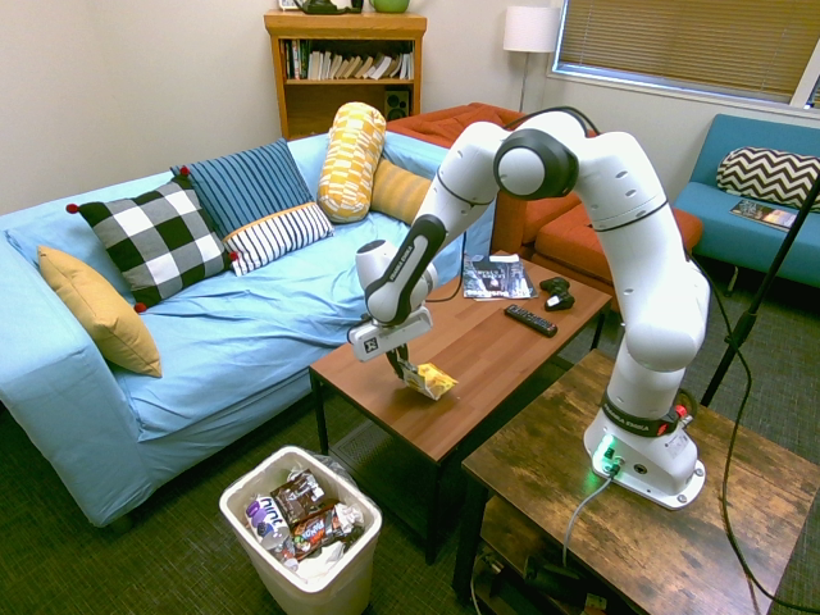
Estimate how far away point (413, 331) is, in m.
1.192
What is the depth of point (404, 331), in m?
1.180
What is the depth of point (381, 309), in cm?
98.4
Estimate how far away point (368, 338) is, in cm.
114.1
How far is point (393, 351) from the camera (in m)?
1.193
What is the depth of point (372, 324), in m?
1.148
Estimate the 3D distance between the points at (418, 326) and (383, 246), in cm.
22.7
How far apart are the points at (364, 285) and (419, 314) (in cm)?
16.5
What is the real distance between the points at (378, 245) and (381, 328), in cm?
19.5
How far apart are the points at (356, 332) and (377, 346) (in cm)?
6.0
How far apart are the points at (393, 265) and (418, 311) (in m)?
0.246
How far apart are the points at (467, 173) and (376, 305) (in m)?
0.308
